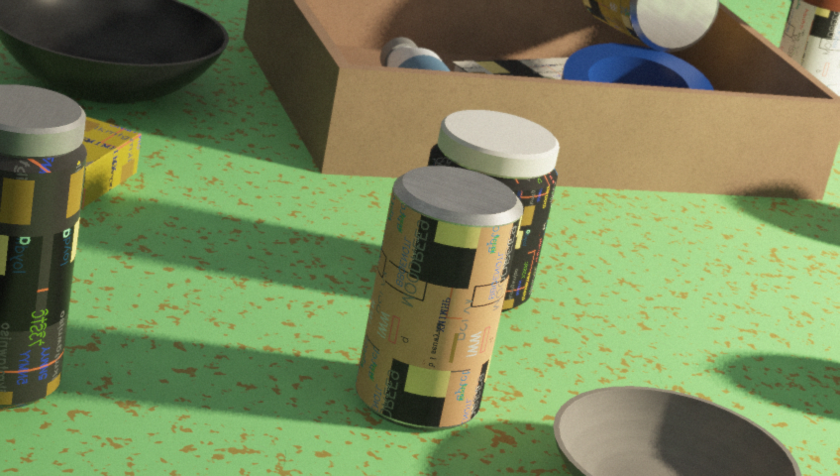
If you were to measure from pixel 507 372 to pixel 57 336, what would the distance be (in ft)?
0.849

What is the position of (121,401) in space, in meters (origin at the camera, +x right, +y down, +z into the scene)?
(-0.148, 0.081, 0.923)

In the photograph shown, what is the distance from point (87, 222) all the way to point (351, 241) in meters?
0.160

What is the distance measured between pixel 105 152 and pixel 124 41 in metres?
0.247

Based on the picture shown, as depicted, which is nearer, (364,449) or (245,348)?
(364,449)

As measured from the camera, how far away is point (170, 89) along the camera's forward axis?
1269mm

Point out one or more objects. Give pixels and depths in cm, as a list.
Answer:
- can [438, 297]: 91.4 cm

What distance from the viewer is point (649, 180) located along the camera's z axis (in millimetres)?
1309

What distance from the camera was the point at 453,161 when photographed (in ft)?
3.465

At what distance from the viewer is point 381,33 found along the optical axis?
1.478m

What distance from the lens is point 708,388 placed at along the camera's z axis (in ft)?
3.448

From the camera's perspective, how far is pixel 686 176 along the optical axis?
1.316 metres

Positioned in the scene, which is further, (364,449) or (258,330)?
(258,330)

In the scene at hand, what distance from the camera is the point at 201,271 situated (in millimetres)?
1070

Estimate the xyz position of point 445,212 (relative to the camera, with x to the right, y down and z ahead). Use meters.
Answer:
(0.012, -0.012, 0.900)

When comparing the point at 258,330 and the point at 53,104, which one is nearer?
the point at 53,104

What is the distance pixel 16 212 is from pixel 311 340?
22.1cm

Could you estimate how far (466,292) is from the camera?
3.002ft
